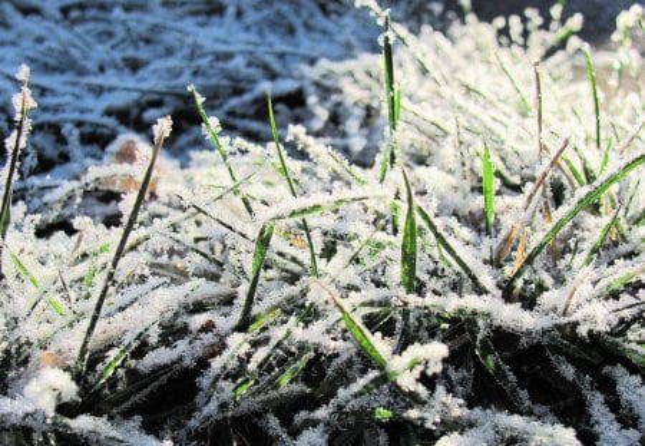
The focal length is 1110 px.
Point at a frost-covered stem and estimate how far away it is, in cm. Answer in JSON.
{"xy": [123, 243], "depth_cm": 25.2}
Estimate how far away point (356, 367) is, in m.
0.276
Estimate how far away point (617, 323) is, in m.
0.279
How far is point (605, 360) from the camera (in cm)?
28.1
